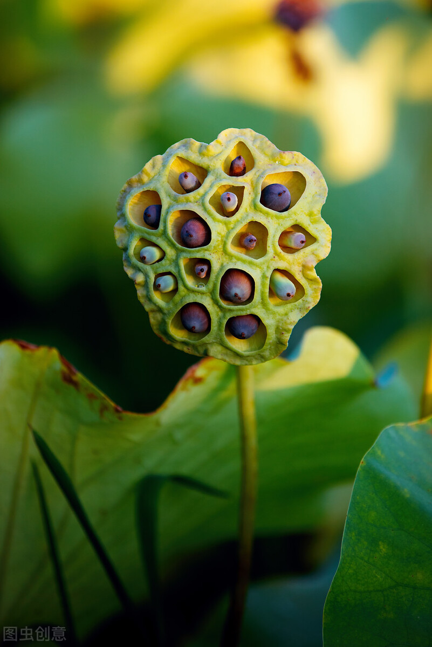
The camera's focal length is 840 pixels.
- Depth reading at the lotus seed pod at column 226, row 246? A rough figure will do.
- 360 mm.
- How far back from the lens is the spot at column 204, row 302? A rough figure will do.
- 366 mm.
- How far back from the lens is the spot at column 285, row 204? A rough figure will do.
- 359 mm.
